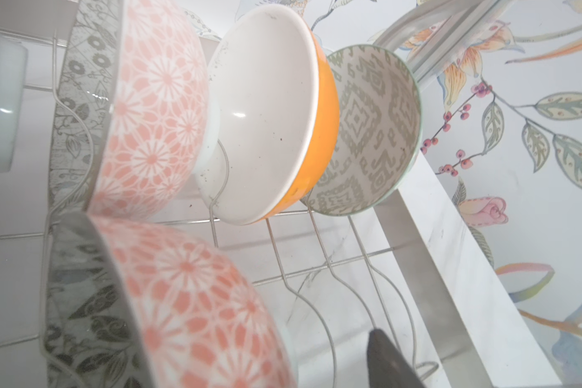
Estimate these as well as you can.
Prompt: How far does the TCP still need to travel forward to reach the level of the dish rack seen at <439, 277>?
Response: 3.8 inches

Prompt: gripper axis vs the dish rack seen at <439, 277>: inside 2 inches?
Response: no

